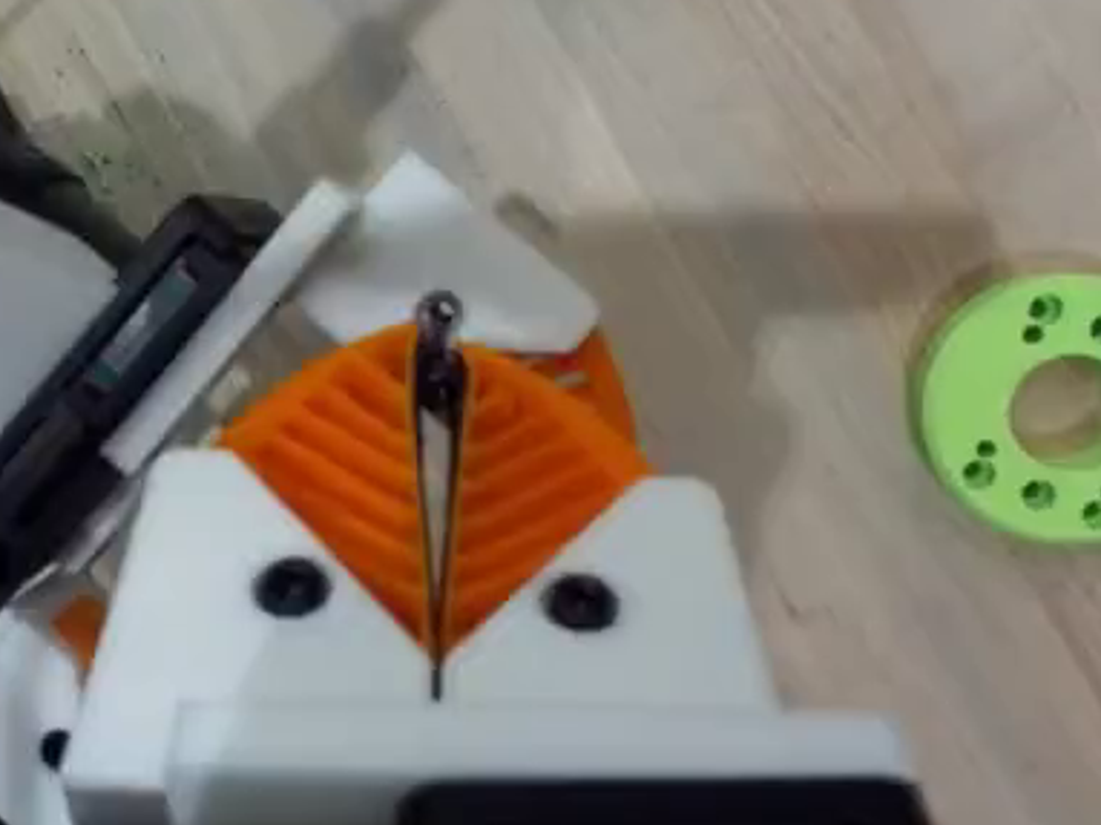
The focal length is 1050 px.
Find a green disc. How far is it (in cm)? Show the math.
Pixel: (1079, 495)
Endpoints: (1067, 274), (1067, 541)
Span in the image = 541 - 274 = 267 px
Actual span ≈ 8.7 cm
Depth = focal length × actual span / span in the image = 1050 × 8.7 / 267 = 34.2 cm
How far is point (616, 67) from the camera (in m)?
0.373
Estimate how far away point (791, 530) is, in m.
0.377
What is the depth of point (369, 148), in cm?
39.3
